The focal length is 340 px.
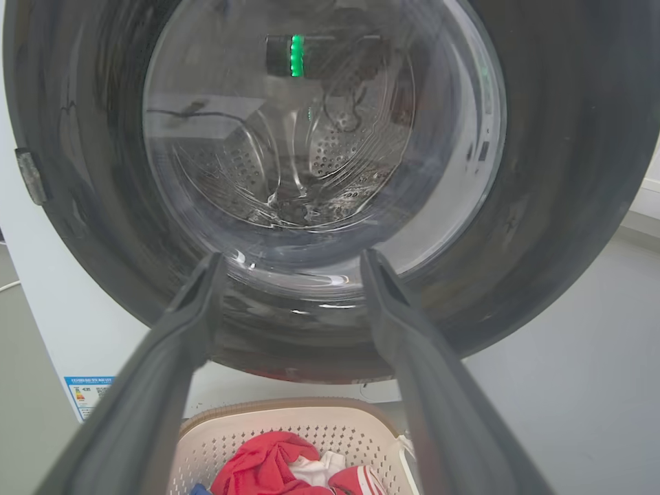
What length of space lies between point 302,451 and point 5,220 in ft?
1.50

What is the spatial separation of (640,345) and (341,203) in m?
0.97

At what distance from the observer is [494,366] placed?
0.77m

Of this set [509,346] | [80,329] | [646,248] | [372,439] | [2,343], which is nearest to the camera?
[80,329]

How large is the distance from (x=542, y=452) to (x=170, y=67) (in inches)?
31.58

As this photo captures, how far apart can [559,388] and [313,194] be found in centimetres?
70.9

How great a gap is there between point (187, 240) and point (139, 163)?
9.1 cm

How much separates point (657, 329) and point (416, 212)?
1017 mm

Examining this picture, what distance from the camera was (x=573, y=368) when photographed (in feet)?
2.63

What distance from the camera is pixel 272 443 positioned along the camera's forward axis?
1.512ft

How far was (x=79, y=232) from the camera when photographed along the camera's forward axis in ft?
0.98

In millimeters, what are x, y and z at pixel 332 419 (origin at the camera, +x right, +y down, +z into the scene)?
(2, 241, 479)

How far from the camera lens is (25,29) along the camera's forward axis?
0.21m

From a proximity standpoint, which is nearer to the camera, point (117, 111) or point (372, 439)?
point (117, 111)

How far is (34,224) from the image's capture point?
0.31 m

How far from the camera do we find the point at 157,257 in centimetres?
33.8

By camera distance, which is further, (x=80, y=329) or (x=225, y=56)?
(x=80, y=329)

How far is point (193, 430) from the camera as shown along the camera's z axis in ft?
1.35

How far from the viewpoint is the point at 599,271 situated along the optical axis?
1199 millimetres

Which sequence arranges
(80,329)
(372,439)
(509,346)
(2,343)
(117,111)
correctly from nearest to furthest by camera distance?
1. (117,111)
2. (80,329)
3. (372,439)
4. (2,343)
5. (509,346)

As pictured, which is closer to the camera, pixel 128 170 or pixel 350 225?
pixel 128 170

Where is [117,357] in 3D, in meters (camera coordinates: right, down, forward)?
(-0.281, 0.146, 0.431)

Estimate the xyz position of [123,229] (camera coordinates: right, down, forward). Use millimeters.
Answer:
(-199, -17, 313)
